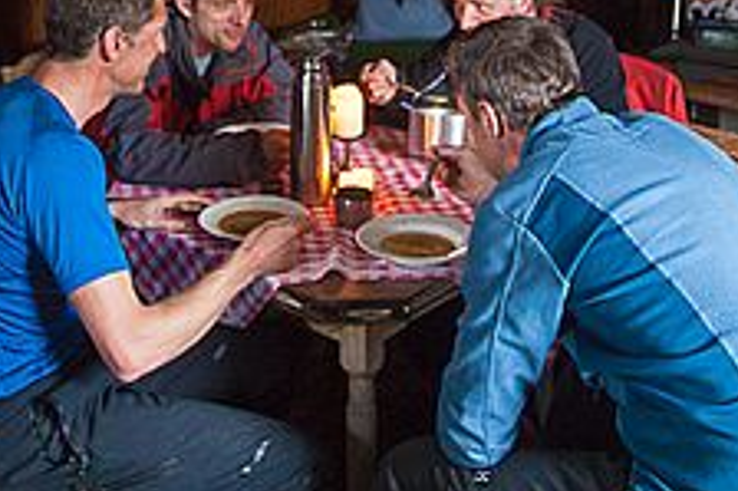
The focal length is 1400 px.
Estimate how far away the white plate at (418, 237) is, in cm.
259.0
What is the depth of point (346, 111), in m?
2.994
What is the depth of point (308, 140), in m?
2.770
